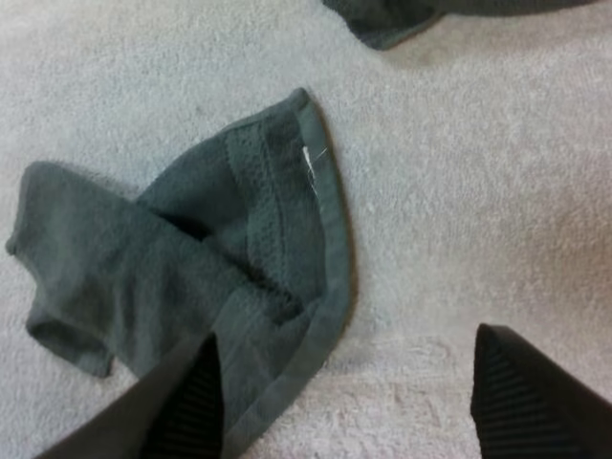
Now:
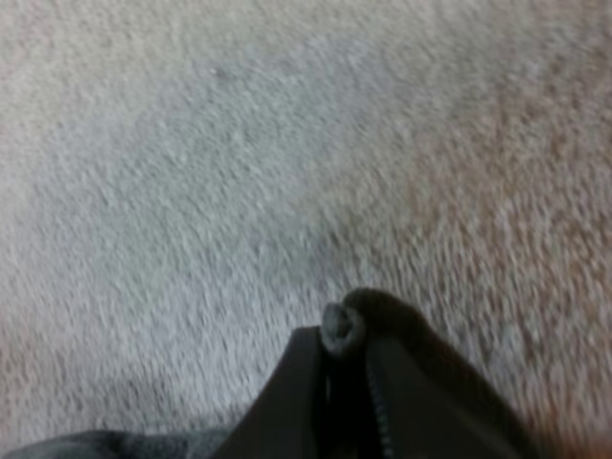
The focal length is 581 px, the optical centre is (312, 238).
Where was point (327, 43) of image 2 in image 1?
[248, 115]
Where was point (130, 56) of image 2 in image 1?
[156, 83]
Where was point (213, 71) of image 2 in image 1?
[195, 106]
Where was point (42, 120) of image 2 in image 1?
[97, 95]
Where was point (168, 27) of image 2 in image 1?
[180, 77]
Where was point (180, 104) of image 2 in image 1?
[174, 115]
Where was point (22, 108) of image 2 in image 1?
[87, 85]
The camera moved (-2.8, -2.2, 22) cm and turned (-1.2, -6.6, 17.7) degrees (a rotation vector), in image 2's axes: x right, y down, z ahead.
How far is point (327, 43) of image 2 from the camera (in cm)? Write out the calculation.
Same point in image 1: (248, 115)
Lens distortion: small
With the camera's turn undone = (248, 115) rotated by (1.2, 6.6, -17.7) degrees = (278, 119)
Parallax in y = 119 − 43 = 76 px
Pixels from centre = 119 − 238 = -119 px
Depth = (focal length × move down − pixels from centre × move ahead) ÷ parallax = (581 × (-2.2) − (-119) × 22) ÷ 76 = (-1278.2 − (-2618)) ÷ 76 = 1339.8 ÷ 76 = 17.6 cm
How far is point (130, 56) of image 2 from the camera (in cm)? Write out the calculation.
Same point in image 1: (156, 83)
Lens distortion: small
With the camera's turn undone = (156, 83) rotated by (1.2, 6.6, -17.7) degrees = (184, 118)
Parallax in y = 118 − 56 = 62 px
Pixels from centre = 118 − 238 = -120 px
Depth = (focal length × move down − pixels from centre × move ahead) ÷ parallax = (581 × (-2.2) − (-120) × 22) ÷ 62 = (-1278.2 − (-2640)) ÷ 62 = 1361.8 ÷ 62 = 22.0 cm
